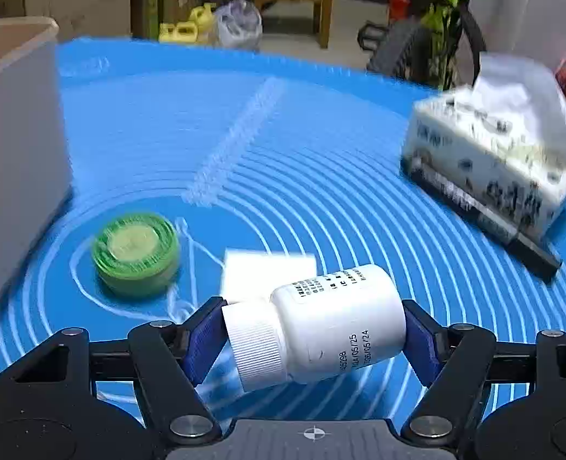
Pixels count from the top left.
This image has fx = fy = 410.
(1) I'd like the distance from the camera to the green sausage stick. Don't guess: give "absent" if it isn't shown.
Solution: absent
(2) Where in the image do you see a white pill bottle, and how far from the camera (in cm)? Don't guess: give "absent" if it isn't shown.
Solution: (322, 323), 11.6cm
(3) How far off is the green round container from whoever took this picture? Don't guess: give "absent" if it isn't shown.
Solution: About 20.4cm
